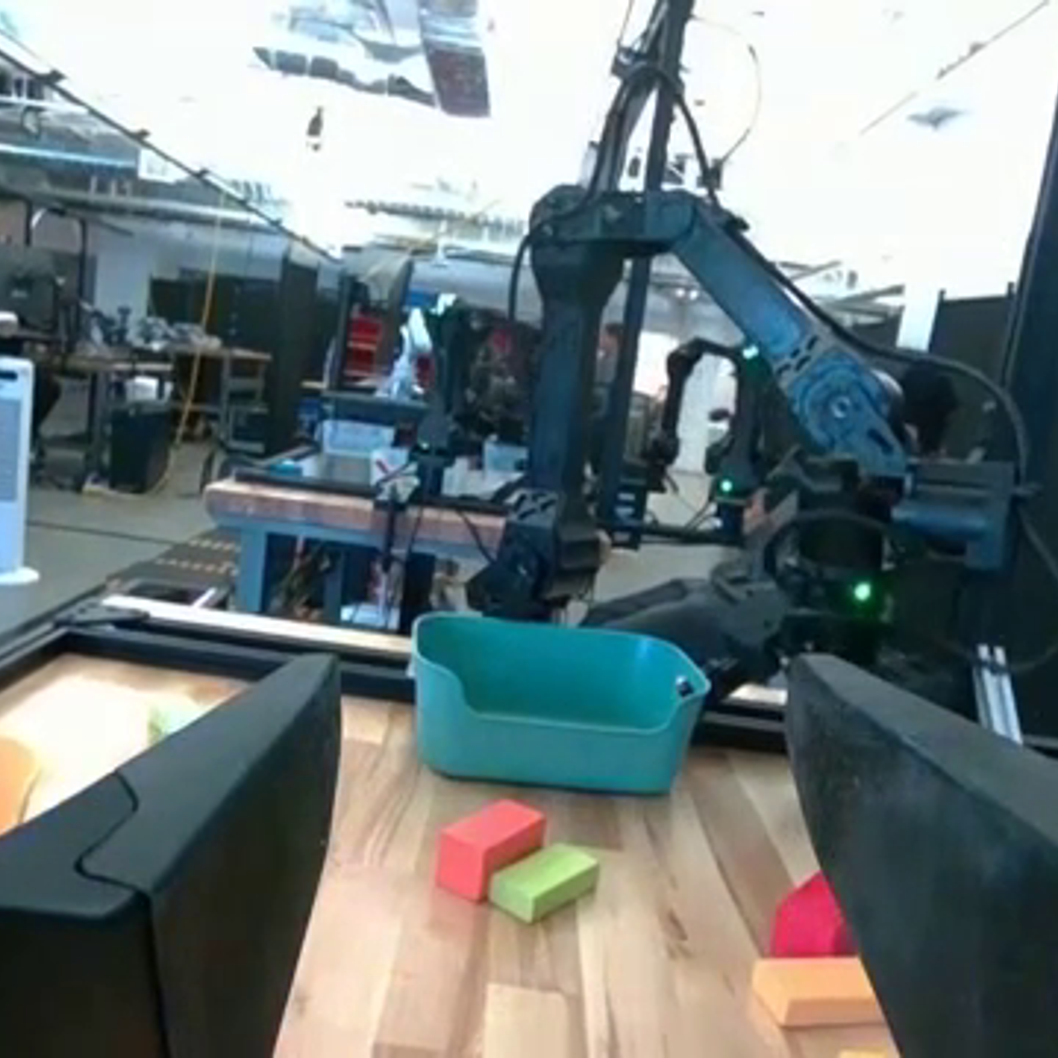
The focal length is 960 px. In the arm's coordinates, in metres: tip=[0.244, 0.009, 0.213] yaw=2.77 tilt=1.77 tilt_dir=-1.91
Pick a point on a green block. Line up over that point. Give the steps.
Green block: at (545, 883)
Where the gripper would land: below the image
Error right in the image ≈ 0.041 m
Error up in the image ≈ 0.356 m
Image right, in the arm's axes = (cos(yaw), sin(yaw)) = (cos(2.77), sin(2.77)) = (-0.932, 0.363)
Image up, in the arm's axes = (-sin(yaw), cos(yaw)) = (-0.363, -0.932)
Move = error right * image right + error up * image up = 0.041 * (-0.932, 0.363) + 0.356 * (-0.363, -0.932) = (-0.167, -0.317) m
Goal = tip + move = (0.244, 0.009) + (-0.167, -0.317) = (0.077, -0.308) m
Length of the move = sqrt((-0.167)^2 + (-0.317)^2) = 0.358 m
Already lined up (within 0.02 m)? 0.358 >= 0.02, so no
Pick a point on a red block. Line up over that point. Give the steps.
Red block: at (489, 847)
Where the gripper would land: below the image
Error right in the image ≈ 0.011 m
Error up in the image ≈ 0.363 m
Image right, in the arm's axes = (cos(yaw), sin(yaw)) = (cos(2.77), sin(2.77)) = (-0.932, 0.363)
Image up, in the arm's axes = (-sin(yaw), cos(yaw)) = (-0.363, -0.932)
Move = error right * image right + error up * image up = 0.011 * (-0.932, 0.363) + 0.363 * (-0.363, -0.932) = (-0.142, -0.334) m
Goal = tip + move = (0.244, 0.009) + (-0.142, -0.334) = (0.102, -0.325) m
Length of the move = sqrt((-0.142)^2 + (-0.334)^2) = 0.363 m
Already lined up (within 0.02 m)? 0.363 >= 0.02, so no
